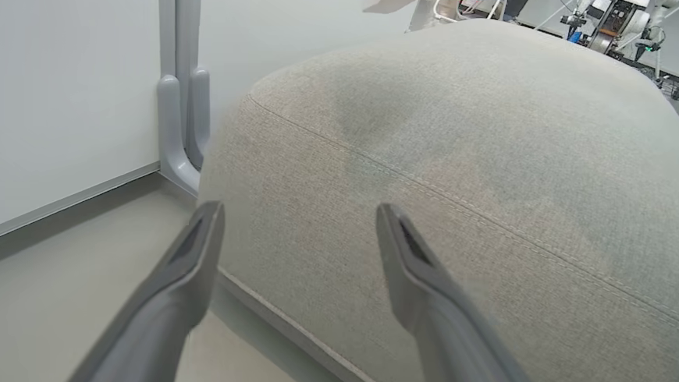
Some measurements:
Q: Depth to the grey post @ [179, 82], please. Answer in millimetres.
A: 625
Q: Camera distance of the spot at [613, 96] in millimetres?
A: 568
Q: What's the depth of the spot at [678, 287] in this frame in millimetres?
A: 286
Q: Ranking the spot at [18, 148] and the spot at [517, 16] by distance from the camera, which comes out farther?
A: spot at [517, 16]
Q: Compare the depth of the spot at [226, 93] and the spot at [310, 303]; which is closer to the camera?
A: spot at [310, 303]
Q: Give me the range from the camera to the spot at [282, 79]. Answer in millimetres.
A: 415
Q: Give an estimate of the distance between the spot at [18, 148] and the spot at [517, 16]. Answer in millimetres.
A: 3828
